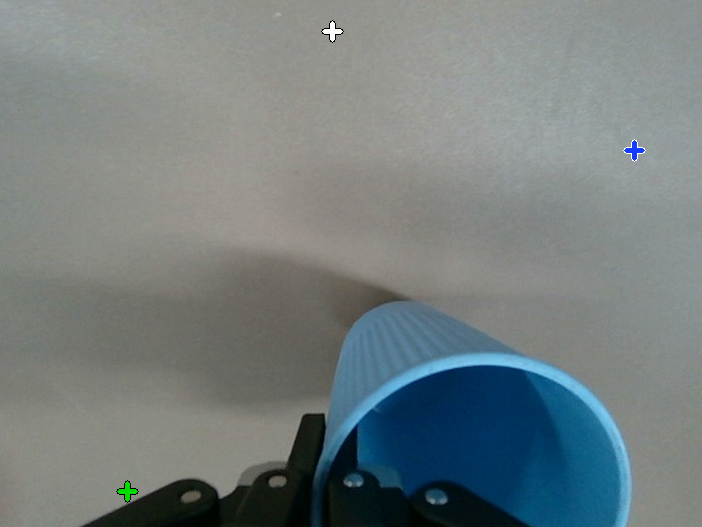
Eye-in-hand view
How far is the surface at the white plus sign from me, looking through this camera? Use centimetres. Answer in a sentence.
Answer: Its depth is about 18.8 cm.
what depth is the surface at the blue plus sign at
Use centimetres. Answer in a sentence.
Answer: It's roughly 21.6 cm from the lens.
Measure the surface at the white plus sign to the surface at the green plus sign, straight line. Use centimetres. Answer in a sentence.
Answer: It comes to 22.8 cm.
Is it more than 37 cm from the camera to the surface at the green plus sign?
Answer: no
